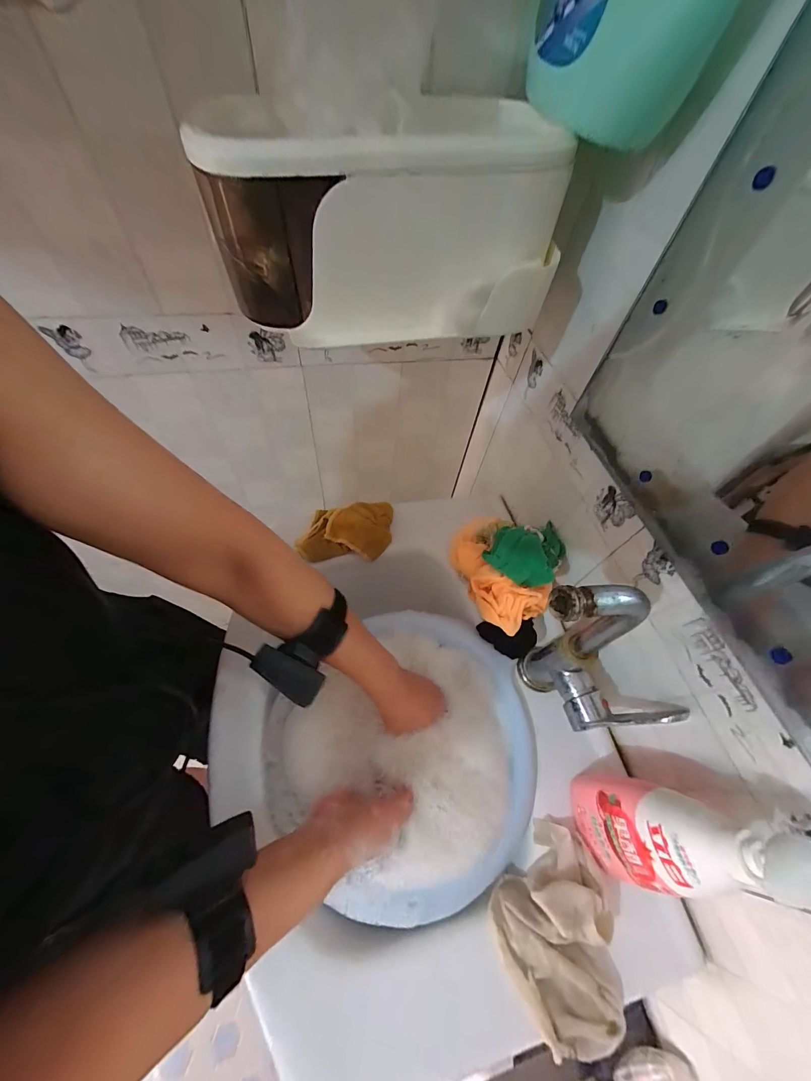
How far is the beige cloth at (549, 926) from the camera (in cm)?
33.4
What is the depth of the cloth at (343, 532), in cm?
55.4
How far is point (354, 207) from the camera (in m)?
0.263
